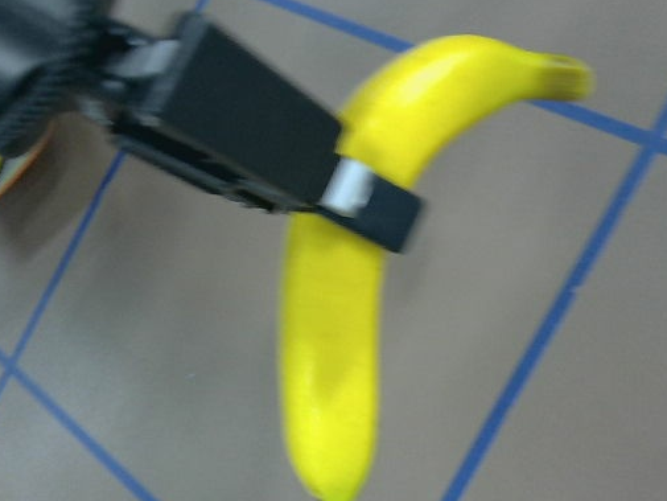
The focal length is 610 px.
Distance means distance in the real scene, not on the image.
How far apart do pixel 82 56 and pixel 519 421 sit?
317mm

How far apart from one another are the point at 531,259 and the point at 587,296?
0.131 ft

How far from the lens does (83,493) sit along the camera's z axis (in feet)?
1.656

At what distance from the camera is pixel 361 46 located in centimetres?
44.9

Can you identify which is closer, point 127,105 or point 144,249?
point 127,105

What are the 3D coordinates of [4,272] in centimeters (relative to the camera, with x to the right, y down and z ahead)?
(-30.0, 2.0, 57.2)

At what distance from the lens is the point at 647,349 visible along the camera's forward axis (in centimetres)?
34.8

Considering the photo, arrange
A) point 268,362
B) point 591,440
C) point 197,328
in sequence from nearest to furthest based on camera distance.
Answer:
1. point 591,440
2. point 268,362
3. point 197,328

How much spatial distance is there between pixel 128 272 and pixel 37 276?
0.102 meters

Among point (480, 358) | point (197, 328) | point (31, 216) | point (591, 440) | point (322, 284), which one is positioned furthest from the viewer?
point (31, 216)

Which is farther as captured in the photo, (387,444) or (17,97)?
(387,444)

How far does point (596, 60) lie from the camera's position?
378 mm

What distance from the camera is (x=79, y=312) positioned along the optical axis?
529 millimetres

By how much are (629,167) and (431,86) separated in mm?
205

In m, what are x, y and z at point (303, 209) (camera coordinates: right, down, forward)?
(-0.010, -0.013, 0.197)

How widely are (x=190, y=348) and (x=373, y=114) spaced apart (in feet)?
1.040

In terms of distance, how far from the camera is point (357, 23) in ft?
1.484

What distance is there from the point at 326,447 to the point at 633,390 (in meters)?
0.220

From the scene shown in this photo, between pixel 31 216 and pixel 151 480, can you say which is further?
pixel 31 216

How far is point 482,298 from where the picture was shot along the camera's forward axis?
39.1cm

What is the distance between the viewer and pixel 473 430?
38.4cm

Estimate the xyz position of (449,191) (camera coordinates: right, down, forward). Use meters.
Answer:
(0.079, -0.040, 0.408)

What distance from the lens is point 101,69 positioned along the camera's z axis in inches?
6.89
